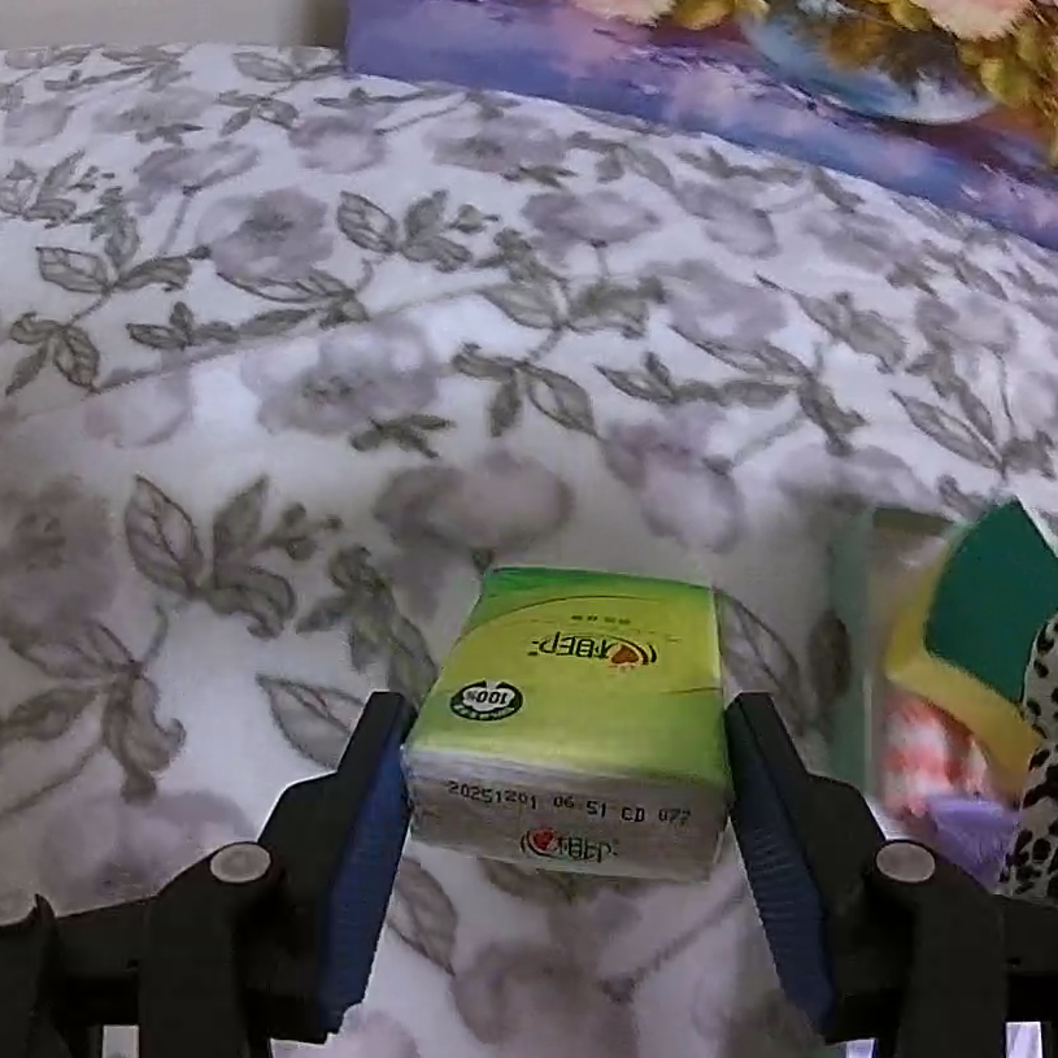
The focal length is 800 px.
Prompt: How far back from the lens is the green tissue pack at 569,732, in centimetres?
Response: ~10.5 centimetres

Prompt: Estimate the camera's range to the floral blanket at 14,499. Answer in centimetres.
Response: ~24.9 centimetres

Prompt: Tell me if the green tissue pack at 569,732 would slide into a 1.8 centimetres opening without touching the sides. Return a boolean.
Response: false

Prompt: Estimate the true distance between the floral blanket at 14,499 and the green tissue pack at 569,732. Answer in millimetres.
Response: ~255 millimetres

